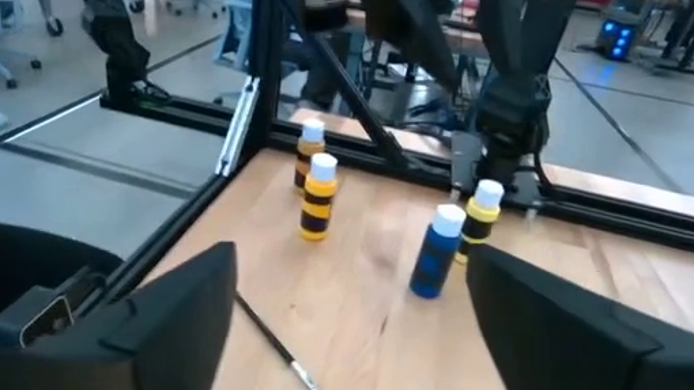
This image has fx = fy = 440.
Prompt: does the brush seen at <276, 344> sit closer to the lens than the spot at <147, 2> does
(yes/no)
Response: Yes.

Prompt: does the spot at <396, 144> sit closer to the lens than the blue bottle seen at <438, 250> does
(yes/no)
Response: No.

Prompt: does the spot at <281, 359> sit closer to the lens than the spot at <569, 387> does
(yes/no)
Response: No.

